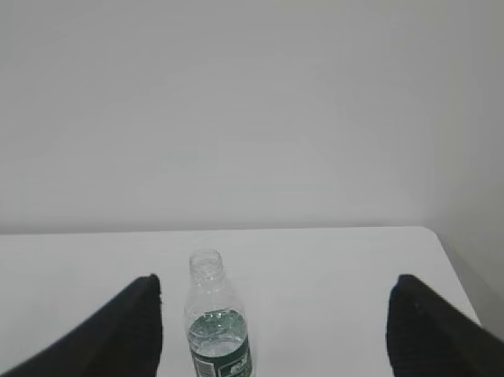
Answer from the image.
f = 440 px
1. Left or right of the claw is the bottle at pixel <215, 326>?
left
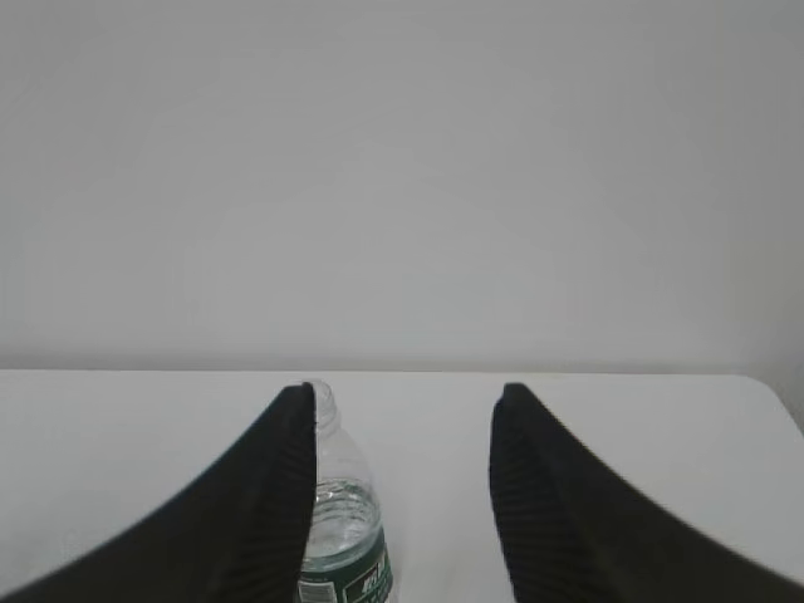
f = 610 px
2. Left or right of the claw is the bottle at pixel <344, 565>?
left
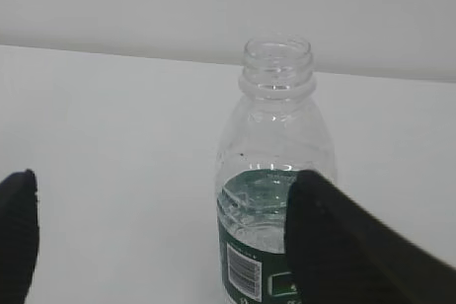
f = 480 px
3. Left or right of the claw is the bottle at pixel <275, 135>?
right
